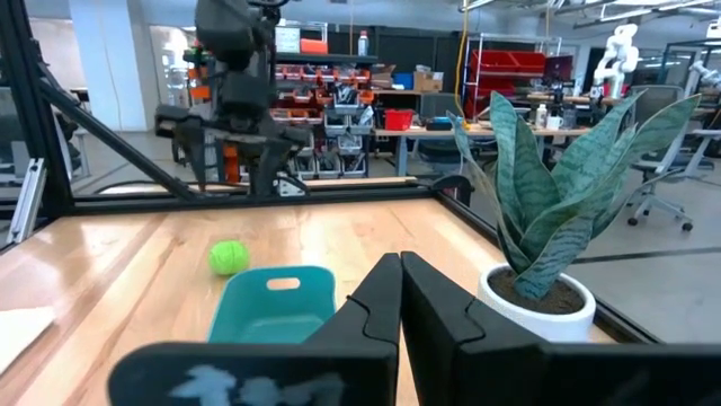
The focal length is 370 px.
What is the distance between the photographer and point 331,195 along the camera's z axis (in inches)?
30.07

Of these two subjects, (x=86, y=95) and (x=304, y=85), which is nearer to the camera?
(x=304, y=85)

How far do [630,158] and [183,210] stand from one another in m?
0.701

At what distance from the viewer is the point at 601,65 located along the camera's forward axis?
2.961m

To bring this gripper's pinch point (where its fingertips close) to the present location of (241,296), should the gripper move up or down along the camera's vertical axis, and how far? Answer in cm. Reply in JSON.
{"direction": "down", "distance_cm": 7.0}

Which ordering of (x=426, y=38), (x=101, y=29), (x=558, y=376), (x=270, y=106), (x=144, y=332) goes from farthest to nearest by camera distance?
1. (x=101, y=29)
2. (x=426, y=38)
3. (x=270, y=106)
4. (x=144, y=332)
5. (x=558, y=376)

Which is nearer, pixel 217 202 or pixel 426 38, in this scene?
pixel 217 202

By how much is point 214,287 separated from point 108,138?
390mm

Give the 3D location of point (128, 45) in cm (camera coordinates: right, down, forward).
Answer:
(-294.1, -200.8, 453.8)

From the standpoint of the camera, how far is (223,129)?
0.444 meters

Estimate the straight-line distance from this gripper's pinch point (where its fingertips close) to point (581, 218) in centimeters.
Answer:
21.4

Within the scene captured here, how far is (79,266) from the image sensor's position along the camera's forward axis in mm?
489

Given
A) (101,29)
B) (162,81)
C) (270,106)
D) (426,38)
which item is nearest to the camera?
(270,106)

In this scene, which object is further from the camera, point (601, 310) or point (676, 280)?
point (676, 280)

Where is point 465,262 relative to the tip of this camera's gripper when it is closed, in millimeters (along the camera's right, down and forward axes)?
(137, 62, 412)

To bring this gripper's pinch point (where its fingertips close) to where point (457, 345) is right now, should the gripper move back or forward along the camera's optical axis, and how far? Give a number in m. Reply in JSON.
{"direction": "back", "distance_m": 0.052}

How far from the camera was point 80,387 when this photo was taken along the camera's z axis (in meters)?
0.301

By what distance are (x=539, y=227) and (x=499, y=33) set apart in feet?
16.295

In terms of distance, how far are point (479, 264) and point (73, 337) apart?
480mm

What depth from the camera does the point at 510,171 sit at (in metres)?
0.316

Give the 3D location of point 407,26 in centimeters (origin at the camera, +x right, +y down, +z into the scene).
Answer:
(51.4, -207.5, 421.2)

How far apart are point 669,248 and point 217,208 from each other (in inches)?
119.60

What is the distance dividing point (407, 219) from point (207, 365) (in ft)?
2.136

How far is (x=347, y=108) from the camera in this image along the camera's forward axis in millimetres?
2266

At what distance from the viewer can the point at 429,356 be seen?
73 millimetres

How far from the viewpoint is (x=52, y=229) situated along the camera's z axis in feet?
1.982

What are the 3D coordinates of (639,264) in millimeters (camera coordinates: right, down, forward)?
(1773, 377, 2316)
